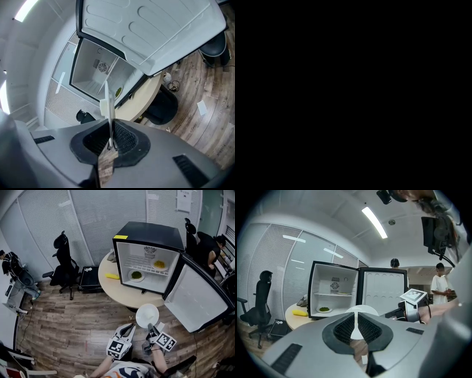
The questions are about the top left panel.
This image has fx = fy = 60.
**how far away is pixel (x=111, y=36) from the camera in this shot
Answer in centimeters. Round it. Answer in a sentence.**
The distance between the lens and pixel (x=111, y=36) is 20 centimeters.

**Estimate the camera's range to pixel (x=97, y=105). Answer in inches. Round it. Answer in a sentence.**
Pixel (x=97, y=105) sits 65 inches from the camera.

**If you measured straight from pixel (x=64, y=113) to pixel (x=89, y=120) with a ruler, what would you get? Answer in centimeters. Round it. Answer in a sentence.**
The distance separating pixel (x=64, y=113) and pixel (x=89, y=120) is roughly 107 centimeters.

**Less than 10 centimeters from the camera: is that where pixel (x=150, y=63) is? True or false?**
false

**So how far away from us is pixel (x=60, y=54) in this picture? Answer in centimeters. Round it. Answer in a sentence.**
From the lens, pixel (x=60, y=54) is about 114 centimeters away.

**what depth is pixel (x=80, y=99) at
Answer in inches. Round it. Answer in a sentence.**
The distance between the lens and pixel (x=80, y=99) is 61 inches.

